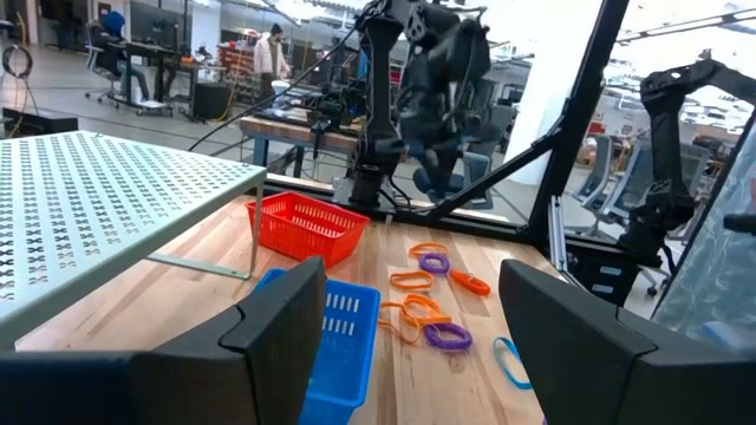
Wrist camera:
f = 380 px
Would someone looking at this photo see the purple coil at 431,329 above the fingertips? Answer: No.
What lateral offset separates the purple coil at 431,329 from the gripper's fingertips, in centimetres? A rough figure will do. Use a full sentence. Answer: Laterally, the purple coil at 431,329 lies away from the gripper tips by 5 cm to the right.
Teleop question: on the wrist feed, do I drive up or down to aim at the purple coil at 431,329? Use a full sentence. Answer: For the fingers to point right at the purple coil at 431,329, the wrist-cam view says move down.
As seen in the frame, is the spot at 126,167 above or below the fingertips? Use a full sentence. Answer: The spot at 126,167 appears above the fingertips in the frame.
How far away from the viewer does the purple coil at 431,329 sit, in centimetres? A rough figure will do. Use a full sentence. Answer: The purple coil at 431,329 lies at roughly 44 cm from the camera.
